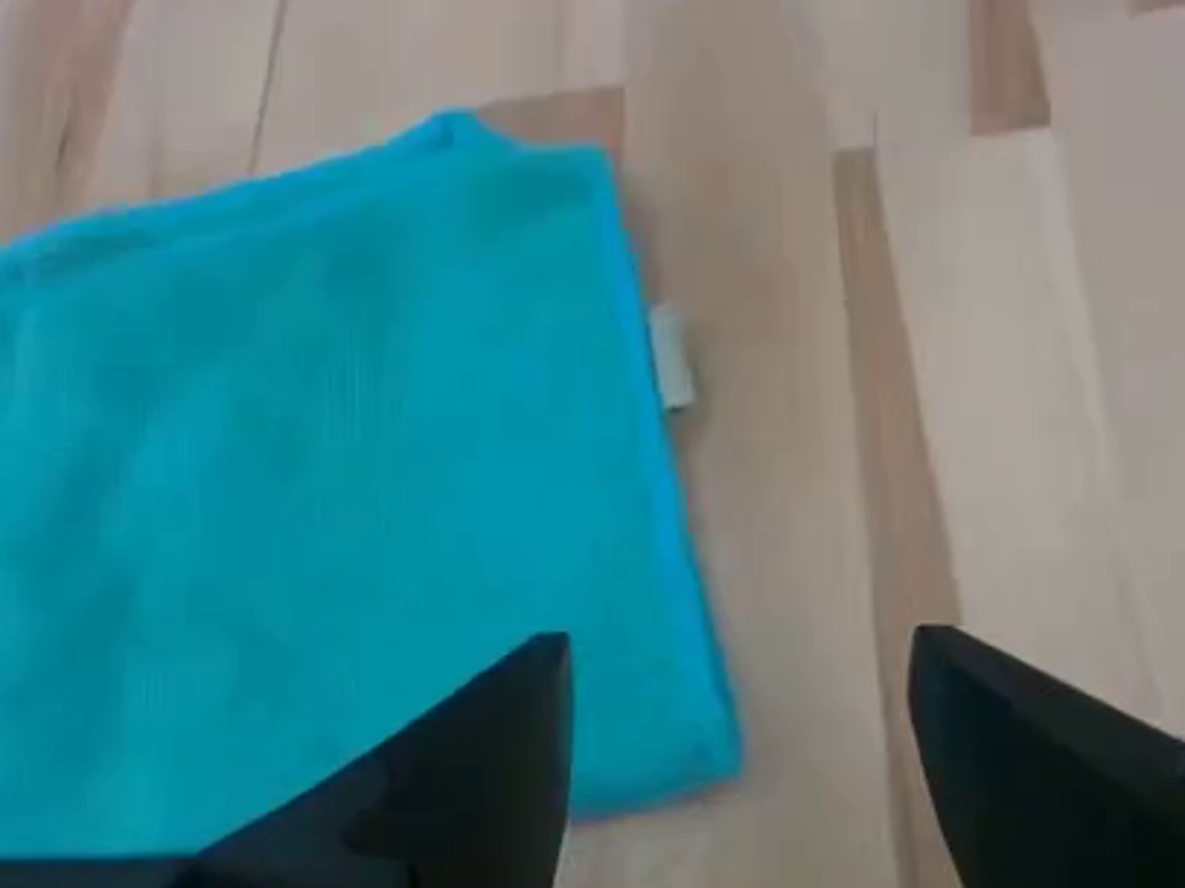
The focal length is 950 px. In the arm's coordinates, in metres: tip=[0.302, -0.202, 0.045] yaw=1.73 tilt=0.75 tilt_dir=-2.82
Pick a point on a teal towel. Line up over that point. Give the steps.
Teal towel: pixel (184, 473)
Going straight down, the gripper lands at: (757, 742)
Gap right in the image ≈ -0.114 m
Gap up in the image ≈ 0.055 m
Image right, in the arm's axes = (cos(yaw), sin(yaw)) = (cos(1.73), sin(1.73)) = (-0.159, 0.987)
Image up, in the arm's axes = (-sin(yaw), cos(yaw)) = (-0.987, -0.159)
Move = gap right · image right + gap up · image up = -0.114 · (-0.159, 0.987) + 0.055 · (-0.987, -0.159) = (-0.036, -0.121) m
New position = tip + move = (0.302, -0.202) + (-0.036, -0.121) = (0.266, -0.323) m
Length of the move = √((-0.036)² + (-0.121)²) = 0.126 m
Lined up before moving (within 0.02 m)? 0.126 ≥ 0.02, so no
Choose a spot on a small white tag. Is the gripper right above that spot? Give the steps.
Small white tag: pixel (662, 321)
Going straight down, the gripper lands at: (757, 742)
Gap right in the image ≈ -0.015 m
Gap up in the image ≈ 0.083 m
Image right, in the arm's axes = (cos(yaw), sin(yaw)) = (cos(1.73), sin(1.73)) = (-0.159, 0.987)
Image up, in the arm's axes = (-sin(yaw), cos(yaw)) = (-0.987, -0.159)
Move = gap right · image right + gap up · image up = -0.015 · (-0.159, 0.987) + 0.083 · (-0.987, -0.159) = (-0.080, -0.028) m
New position = tip + move = (0.302, -0.202) + (-0.080, -0.028) = (0.222, -0.230) m
Length of the move = √((-0.080)² + (-0.028)²) = 0.085 m
Lined up (within 0.02 m)? 0.085 ≥ 0.02, so no
